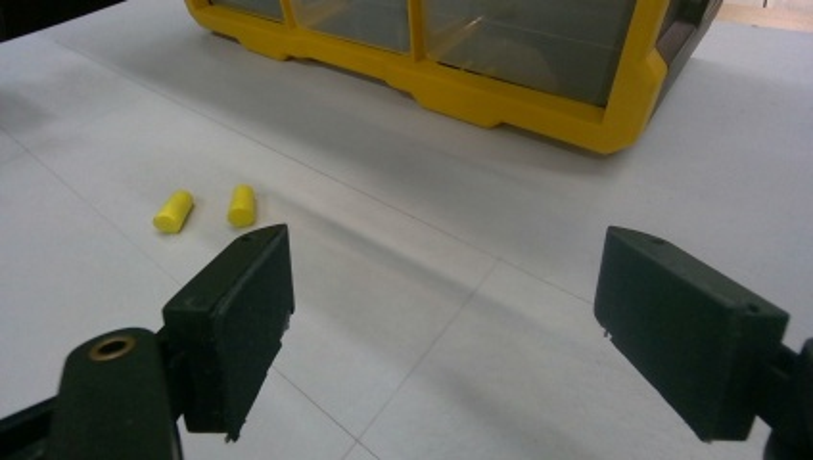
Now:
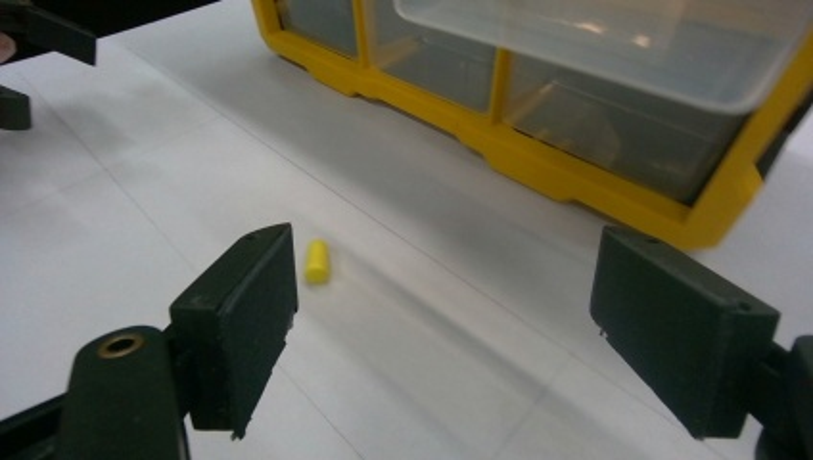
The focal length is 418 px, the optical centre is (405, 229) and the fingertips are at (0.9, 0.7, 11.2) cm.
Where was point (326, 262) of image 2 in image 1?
[251, 204]
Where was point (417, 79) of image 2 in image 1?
[343, 32]
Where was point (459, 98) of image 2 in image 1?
[384, 43]
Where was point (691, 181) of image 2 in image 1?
[602, 85]
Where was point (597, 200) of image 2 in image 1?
[522, 118]
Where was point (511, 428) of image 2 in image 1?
[437, 332]
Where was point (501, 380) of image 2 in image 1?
[429, 291]
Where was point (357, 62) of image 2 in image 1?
[284, 23]
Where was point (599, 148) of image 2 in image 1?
[522, 70]
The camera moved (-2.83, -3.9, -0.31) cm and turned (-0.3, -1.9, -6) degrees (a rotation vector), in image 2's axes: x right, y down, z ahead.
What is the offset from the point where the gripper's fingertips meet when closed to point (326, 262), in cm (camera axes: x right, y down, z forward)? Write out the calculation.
In image 1: (251, 204)
Lens distortion: small
Without the rotation = (251, 204) rotated by (0.3, 1.9, 6) degrees = (270, 187)
Parallax in y = 187 - 262 = -75 px
Pixels from centre = 187 - 229 = -42 px
Depth = (focal length * move down - pixels from centre * move ahead) / parallax = (418 * (-3.9) - (-42) * (-0.31)) / (-75) = (-1630.2 - 13.02) / (-75) = -1643.22 / (-75) = 21.9 cm
Right of the camera = (x - centre x) * depth / focal length = (326 - 405) * 21.9 / 418 = -4.1 cm
Down from the camera = (y - centre y) * depth / focal length = (262 - 229) * 21.9 / 418 = 1.7 cm
Offset = (right, down, depth) - fingertips = (-4.1, 1.7, 21.9) - (0.9, 0.7, 11.2) = (-5.0, 1.0, 10.7) cm
Between the fingers? no
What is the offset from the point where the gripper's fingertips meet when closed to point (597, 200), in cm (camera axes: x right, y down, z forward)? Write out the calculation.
In image 1: (522, 118)
Lens distortion: small
Without the rotation = (522, 118) rotated by (0.3, 1.9, 6) degrees = (548, 128)
Parallax in y = 128 - 200 = -72 px
Pixels from centre = 128 - 229 = -101 px
Depth = (focal length * move down - pixels from centre * move ahead) / parallax = (418 * (-3.9) - (-101) * (-0.31)) / (-72) = (-1630.2 - 31.31) / (-72) = -1661.51 / (-72) = 23.1 cm
Right of the camera = (x - centre x) * depth / focal length = (597 - 405) * 23.1 / 418 = 10.6 cm
Down from the camera = (y - centre y) * depth / focal length = (200 - 229) * 23.1 / 418 = -1.6 cm
Offset = (right, down, depth) - fingertips = (10.6, -1.6, 23.1) - (0.9, 0.7, 11.2) = (9.7, -2.3, 11.9) cm
Between the fingers? no
